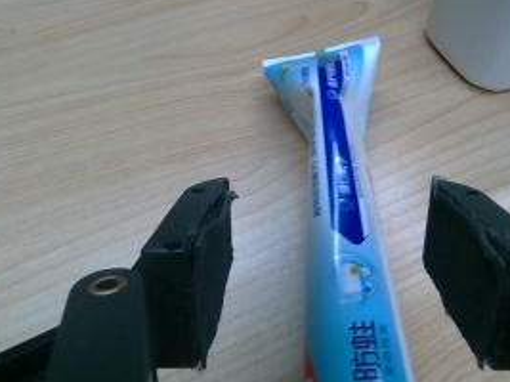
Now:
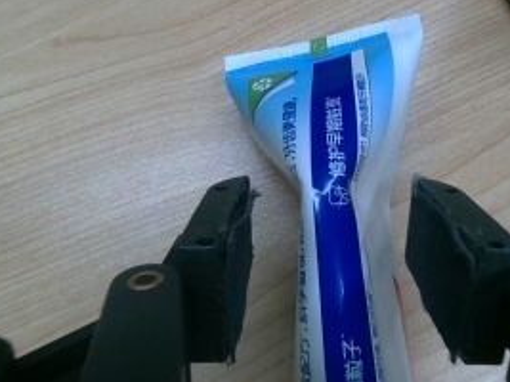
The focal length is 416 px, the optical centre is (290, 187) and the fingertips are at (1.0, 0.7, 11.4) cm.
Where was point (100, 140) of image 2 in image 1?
[173, 110]
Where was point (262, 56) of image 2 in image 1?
[286, 59]
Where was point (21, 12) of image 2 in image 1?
[127, 42]
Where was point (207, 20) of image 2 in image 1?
[247, 51]
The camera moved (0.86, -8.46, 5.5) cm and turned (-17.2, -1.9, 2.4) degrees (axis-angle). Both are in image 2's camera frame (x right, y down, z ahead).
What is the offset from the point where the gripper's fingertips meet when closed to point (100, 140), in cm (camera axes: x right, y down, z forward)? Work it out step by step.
Match in image 1: (173, 110)
Lens distortion: small
With the camera's turn undone = (173, 110) rotated by (17.2, 1.9, -2.4) degrees = (170, -24)
Shift in y = -24 - 140 = -164 px
Pixels from centre = -24 - 187 = -211 px
Depth = (focal length · move down - pixels from centre · move ahead) / shift = (416 · (-8.46) - (-211) · 5.5) / (-164) = (-3519.36 - (-1160.5)) / (-164) = -2358.86 / (-164) = 14.4 cm
Right of the camera = (x - centre x) · depth / focal length = (100 - 290) · 14.4 / 416 = -6.6 cm
Down from the camera = (y - centre y) · depth / focal length = (140 - 187) · 14.4 / 416 = -1.6 cm
From the fingertips = (right, down, depth) - fingertips = (-6.6, -1.6, 14.4) - (1.0, 0.7, 11.4) = (-7.6, -2.3, 3.0) cm
Between the fingers? no
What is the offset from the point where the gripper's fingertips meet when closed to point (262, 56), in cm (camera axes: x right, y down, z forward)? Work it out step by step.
Match in image 1: (286, 59)
Lens distortion: small
With the camera's turn undone = (286, 59) rotated by (17.2, 1.9, -2.4) degrees = (291, -97)
Shift in y = -97 - 56 = -153 px
Pixels from centre = -97 - 187 = -284 px
Depth = (focal length · move down - pixels from centre · move ahead) / shift = (416 · (-8.46) - (-284) · 5.5) / (-153) = (-3519.36 - (-1562)) / (-153) = -1957.36 / (-153) = 12.8 cm
Right of the camera = (x - centre x) · depth / focal length = (262 - 290) · 12.8 / 416 = -0.9 cm
Down from the camera = (y - centre y) · depth / focal length = (56 - 187) · 12.8 / 416 = -4.0 cm
From the fingertips = (right, down, depth) - fingertips = (-0.9, -4.0, 12.8) - (1.0, 0.7, 11.4) = (-1.9, -4.7, 1.4) cm
Between the fingers? no
